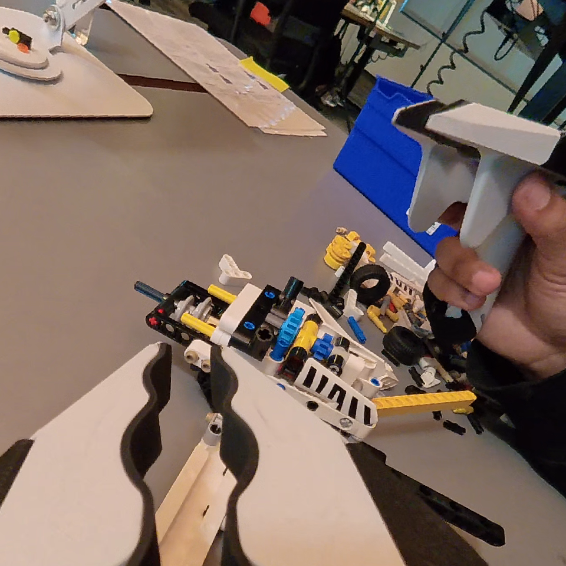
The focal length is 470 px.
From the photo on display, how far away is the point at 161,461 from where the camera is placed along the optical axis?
187 millimetres

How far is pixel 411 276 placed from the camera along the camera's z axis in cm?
51.6

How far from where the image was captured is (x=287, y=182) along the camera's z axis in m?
0.542

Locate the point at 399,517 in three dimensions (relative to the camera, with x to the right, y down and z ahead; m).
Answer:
(0.019, 0.039, 0.077)

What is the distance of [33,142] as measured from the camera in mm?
328

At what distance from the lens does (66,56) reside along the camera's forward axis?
0.465m

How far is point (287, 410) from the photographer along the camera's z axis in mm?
103

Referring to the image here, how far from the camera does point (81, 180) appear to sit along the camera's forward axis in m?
0.325

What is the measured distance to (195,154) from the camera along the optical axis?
467 millimetres

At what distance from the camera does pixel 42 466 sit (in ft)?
0.250
